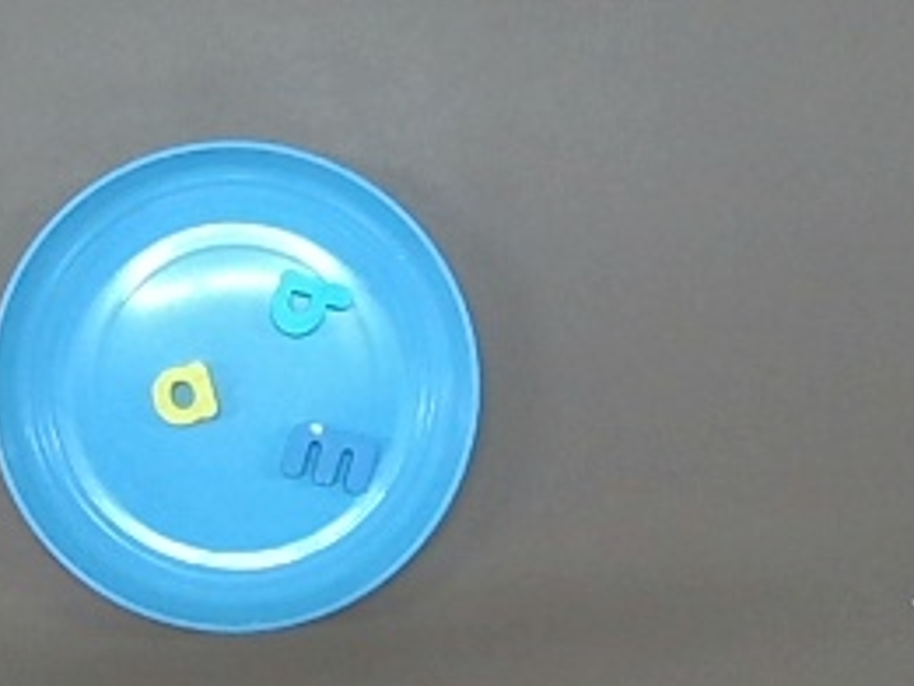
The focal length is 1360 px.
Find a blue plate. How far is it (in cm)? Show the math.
Position in the image: (232, 351)
Edges: (123, 168), (342, 606)
Size in pixels = √((342 − 123)² + (606 − 168)²) = 490 px
Actual size ≈ 19.8 cm
Depth = focal length × actual size ÷ size in pixels = 1360 × 19.8 ÷ 490 = 55.0 cm
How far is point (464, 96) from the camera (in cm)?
56.0
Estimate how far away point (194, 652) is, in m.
0.578
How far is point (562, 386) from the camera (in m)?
0.570
